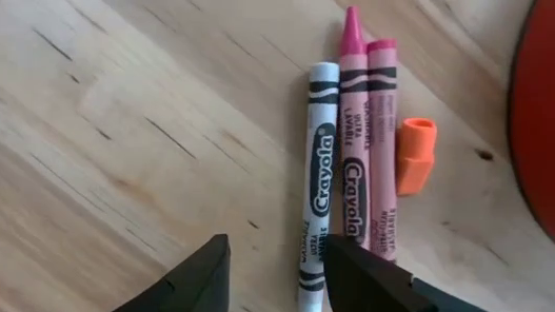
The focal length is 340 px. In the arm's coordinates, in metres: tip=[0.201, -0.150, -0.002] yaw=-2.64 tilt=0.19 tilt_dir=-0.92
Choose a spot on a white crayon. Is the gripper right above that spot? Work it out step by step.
White crayon: pixel (315, 200)
Where the gripper would land: (280, 238)
Offset right in the picture ≈ 0.009 m
Offset up in the picture ≈ 0.014 m
Picture right, in the arm's axes = (cos(yaw), sin(yaw)) = (cos(-2.64), sin(-2.64)) = (-0.877, -0.481)
Picture up, in the arm's axes = (-sin(yaw), cos(yaw)) = (0.481, -0.877)
Move = offset right × picture right + offset up × picture up = 0.009 × (-0.877, -0.481) + 0.014 × (0.481, -0.877) = (-0.001, -0.017) m
Goal = tip + move = (0.201, -0.150) + (-0.001, -0.017) = (0.200, -0.167) m
Distance to move = √((-0.001)² + (-0.017)²) = 0.017 m
Lined up (within 0.02 m)? 0.017 < 0.02, so yes
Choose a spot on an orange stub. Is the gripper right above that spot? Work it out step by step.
Orange stub: pixel (413, 156)
Where the gripper would land: (280, 238)
Offset right in the picture ≈ 0.040 m
Offset up in the picture ≈ 0.028 m
Picture right, in the arm's axes = (cos(yaw), sin(yaw)) = (cos(-2.64), sin(-2.64)) = (-0.877, -0.481)
Picture up, in the arm's axes = (-sin(yaw), cos(yaw)) = (0.481, -0.877)
Move = offset right × picture right + offset up × picture up = 0.040 × (-0.877, -0.481) + 0.028 × (0.481, -0.877) = (-0.022, -0.044) m
Goal = tip + move = (0.201, -0.150) + (-0.022, -0.044) = (0.179, -0.194) m
Distance to move = √((-0.022)² + (-0.044)²) = 0.049 m
Lined up (within 0.02 m)? 0.049 ≥ 0.02, so no
